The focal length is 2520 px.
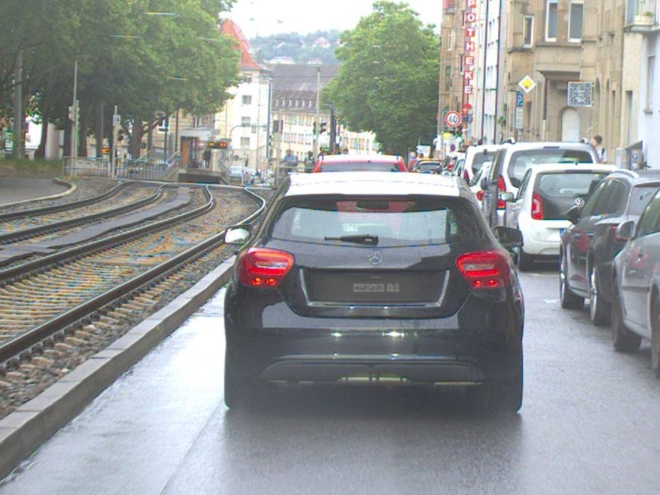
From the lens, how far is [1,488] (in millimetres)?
10947

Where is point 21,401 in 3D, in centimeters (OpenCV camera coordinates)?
(-185, 91, 1523)

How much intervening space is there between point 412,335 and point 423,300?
0.32 metres

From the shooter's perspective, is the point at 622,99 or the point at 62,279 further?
the point at 622,99

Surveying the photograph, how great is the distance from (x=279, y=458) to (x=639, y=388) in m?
4.74

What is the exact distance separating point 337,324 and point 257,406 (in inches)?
28.6

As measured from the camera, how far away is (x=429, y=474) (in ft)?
45.9

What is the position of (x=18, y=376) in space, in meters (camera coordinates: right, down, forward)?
(-2.10, 0.86, 17.09)

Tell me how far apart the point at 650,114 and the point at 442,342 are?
52.7 meters

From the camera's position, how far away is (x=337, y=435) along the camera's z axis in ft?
46.3

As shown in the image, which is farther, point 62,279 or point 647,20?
point 647,20

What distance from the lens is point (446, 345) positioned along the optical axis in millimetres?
14033

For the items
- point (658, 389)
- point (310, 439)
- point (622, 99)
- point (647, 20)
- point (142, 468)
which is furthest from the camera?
point (622, 99)

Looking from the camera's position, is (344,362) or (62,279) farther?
(62,279)

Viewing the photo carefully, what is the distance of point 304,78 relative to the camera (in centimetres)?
1427

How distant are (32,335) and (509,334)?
7.74 m

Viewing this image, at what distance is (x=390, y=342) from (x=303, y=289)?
57cm

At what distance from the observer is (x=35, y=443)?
1206 centimetres

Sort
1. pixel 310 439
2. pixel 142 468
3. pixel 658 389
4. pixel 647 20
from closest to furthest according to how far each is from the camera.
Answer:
pixel 142 468 < pixel 310 439 < pixel 658 389 < pixel 647 20

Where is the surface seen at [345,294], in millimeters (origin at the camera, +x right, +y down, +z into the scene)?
(85, 255, 13804)

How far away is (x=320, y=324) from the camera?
1409 cm

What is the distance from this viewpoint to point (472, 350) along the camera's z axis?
14.1m

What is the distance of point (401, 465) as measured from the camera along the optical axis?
495 inches
